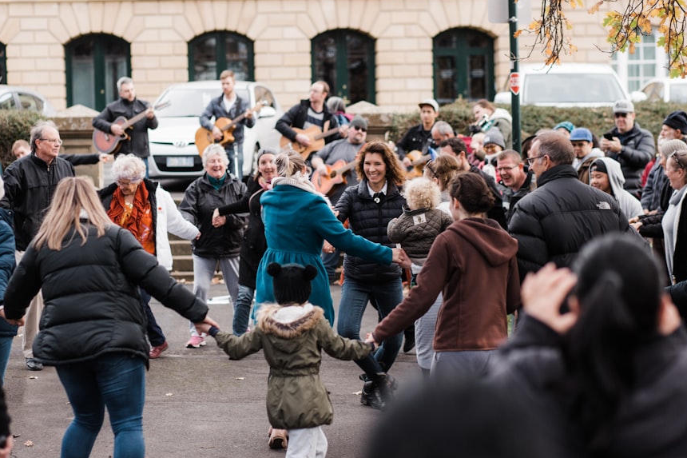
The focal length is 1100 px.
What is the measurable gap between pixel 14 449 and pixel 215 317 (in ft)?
16.1

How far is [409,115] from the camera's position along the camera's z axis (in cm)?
1815

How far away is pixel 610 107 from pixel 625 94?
114 centimetres

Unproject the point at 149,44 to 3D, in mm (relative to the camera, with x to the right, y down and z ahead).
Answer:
(-5382, -5127, 30417)

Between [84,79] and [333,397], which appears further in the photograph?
[84,79]

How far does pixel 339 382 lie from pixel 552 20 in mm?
3454

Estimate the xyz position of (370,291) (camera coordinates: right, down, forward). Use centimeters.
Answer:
(20, 47, 820)

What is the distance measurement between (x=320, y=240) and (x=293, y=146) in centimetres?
840

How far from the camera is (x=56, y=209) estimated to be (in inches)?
217

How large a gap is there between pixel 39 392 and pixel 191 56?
23281mm

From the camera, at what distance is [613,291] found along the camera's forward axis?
8.30 ft

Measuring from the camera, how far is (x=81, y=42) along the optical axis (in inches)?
1216

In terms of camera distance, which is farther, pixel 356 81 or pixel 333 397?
pixel 356 81

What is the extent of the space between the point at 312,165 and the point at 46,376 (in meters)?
5.64

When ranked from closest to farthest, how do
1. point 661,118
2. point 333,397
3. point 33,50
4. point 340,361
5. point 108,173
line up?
point 333,397
point 340,361
point 661,118
point 108,173
point 33,50

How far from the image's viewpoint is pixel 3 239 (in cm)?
646

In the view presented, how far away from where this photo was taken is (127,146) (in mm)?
15390

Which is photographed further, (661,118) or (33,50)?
(33,50)

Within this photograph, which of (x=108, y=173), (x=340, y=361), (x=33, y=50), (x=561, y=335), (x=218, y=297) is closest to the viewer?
(x=561, y=335)

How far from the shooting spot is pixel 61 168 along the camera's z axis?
9.51m

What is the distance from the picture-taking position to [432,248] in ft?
19.3

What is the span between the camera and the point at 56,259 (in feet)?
17.7

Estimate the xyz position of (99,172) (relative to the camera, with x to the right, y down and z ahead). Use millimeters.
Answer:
(-4157, -966, 18659)
